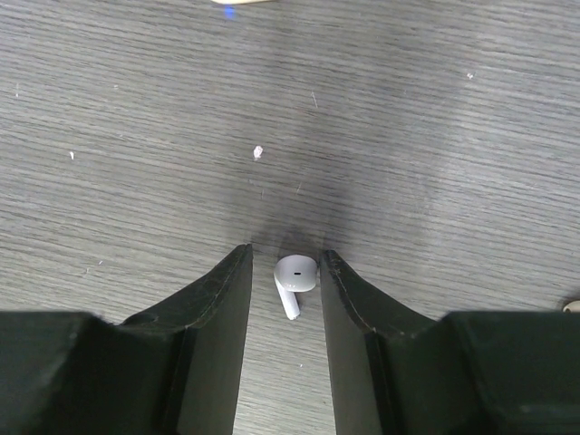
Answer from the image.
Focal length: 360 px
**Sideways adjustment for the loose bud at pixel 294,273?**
0.4 cm to the right.

